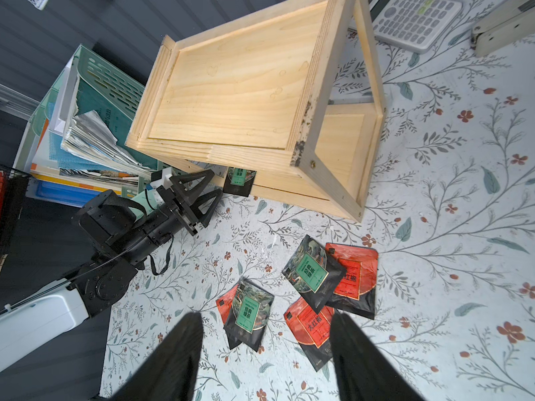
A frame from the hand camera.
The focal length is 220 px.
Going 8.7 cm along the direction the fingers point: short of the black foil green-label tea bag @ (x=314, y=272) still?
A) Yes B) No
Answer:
A) Yes
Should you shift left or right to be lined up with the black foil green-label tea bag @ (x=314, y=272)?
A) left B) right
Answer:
B) right
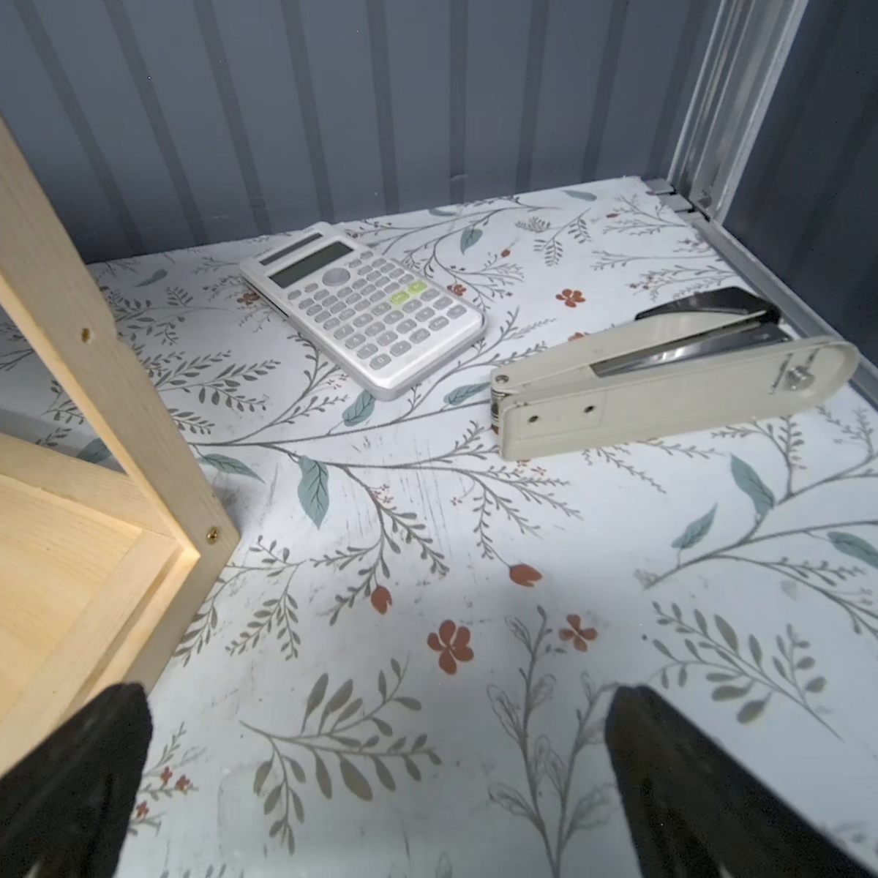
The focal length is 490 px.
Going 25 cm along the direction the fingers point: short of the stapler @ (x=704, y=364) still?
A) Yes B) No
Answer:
B) No
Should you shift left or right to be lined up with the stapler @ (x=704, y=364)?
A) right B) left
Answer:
A) right
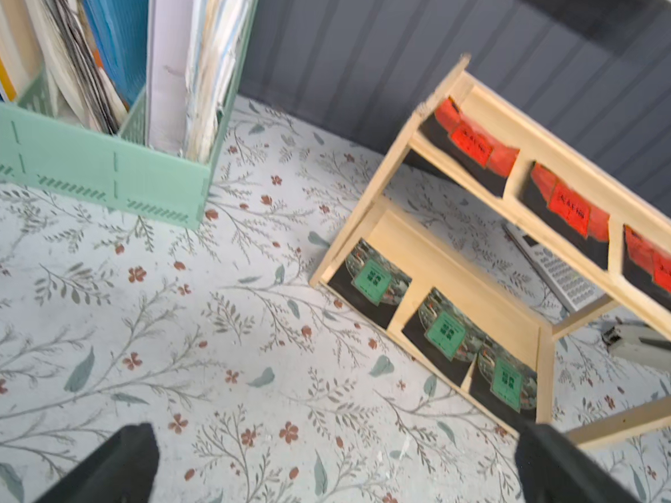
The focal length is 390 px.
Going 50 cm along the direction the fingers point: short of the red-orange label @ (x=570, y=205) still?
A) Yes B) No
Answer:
B) No
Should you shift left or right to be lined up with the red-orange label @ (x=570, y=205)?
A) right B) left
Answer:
A) right
